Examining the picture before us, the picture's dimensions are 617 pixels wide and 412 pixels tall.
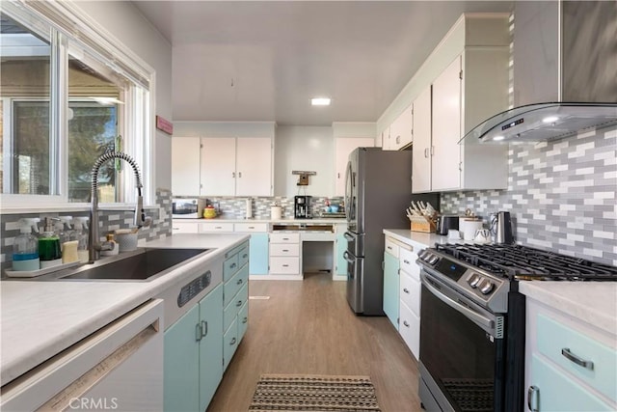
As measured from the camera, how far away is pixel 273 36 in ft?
7.19

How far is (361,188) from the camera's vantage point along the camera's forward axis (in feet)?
9.51

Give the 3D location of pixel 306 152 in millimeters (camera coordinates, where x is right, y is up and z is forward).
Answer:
(-42, 933, 4961)

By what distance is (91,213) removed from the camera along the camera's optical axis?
4.64 feet

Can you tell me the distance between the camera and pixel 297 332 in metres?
2.56

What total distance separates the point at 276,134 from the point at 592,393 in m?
4.70

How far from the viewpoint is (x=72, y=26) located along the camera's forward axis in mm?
1440

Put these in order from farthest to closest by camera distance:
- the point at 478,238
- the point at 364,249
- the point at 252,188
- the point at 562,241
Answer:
1. the point at 252,188
2. the point at 364,249
3. the point at 478,238
4. the point at 562,241

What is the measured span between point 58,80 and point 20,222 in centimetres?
77

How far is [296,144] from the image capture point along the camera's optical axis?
4953mm

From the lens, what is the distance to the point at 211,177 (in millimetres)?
4602

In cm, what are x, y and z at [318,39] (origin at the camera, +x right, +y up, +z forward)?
(8, 131, 222)

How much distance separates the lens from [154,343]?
0.89m

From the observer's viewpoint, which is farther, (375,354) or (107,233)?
(375,354)

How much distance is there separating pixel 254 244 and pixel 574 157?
3.69 meters

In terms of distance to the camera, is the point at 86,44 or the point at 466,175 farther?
the point at 466,175

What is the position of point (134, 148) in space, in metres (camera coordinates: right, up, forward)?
(-1.26, 0.42, 2.04)

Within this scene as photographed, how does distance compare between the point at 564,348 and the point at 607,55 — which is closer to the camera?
the point at 564,348

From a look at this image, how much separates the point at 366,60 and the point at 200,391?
8.87 ft

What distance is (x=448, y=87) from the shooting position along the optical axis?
6.97ft

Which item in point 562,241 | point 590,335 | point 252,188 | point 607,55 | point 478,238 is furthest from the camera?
point 252,188

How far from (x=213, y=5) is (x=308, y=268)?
394 cm

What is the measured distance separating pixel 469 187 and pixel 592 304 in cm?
129
